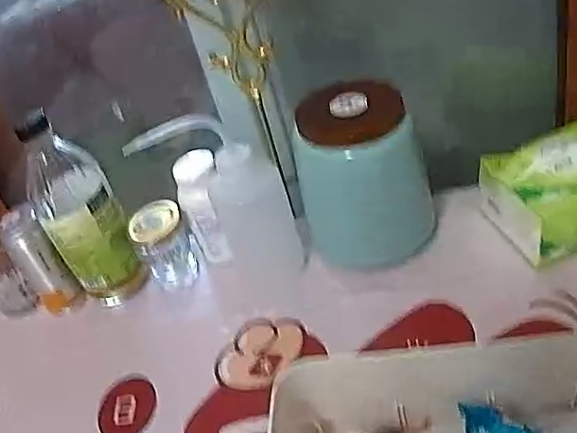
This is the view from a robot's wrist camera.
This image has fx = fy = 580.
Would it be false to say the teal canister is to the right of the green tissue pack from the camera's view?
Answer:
yes
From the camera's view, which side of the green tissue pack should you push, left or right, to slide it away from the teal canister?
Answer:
left
